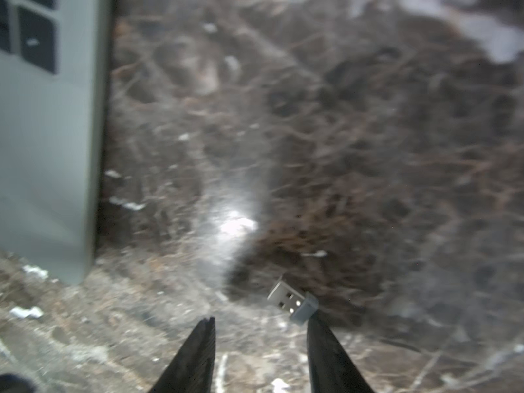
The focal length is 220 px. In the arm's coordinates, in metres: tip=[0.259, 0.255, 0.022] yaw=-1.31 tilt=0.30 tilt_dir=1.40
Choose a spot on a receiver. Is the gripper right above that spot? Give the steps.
Receiver: at (293, 302)
Where the gripper would land: (265, 310)
Gap right in the image: about 0.013 m
Gap up in the image: about 0.010 m
Image right, in the arm's axes = (cos(yaw), sin(yaw)) = (cos(-1.31), sin(-1.31)) = (0.258, -0.966)
Image up, in the arm's axes = (-sin(yaw), cos(yaw)) = (0.966, 0.258)
Move = gap right * image right + gap up * image up = 0.013 * (0.258, -0.966) + 0.010 * (0.966, 0.258) = (0.013, -0.010) m
Goal = tip + move = (0.259, 0.255) + (0.013, -0.010) = (0.272, 0.245) m
Length of the move = sqrt(0.013^2 + (-0.010)^2) = 0.016 m
Lined up (within 0.02 m)? 0.016 < 0.02, so yes
